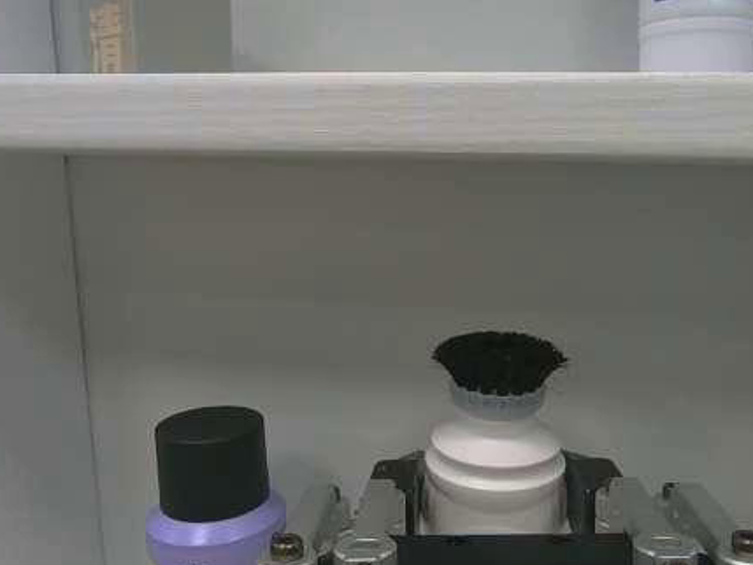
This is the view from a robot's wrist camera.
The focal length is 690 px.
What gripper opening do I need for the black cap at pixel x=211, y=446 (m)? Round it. 0.03 metres wide.
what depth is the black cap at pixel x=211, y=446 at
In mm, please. Roughly 208 millimetres.
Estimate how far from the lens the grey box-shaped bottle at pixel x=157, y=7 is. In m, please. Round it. Close to 0.19 metres.
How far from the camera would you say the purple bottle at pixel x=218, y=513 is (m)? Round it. Maybe 0.21 metres.
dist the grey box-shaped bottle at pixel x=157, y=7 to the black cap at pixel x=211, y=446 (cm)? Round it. Straight line: 13 centimetres.
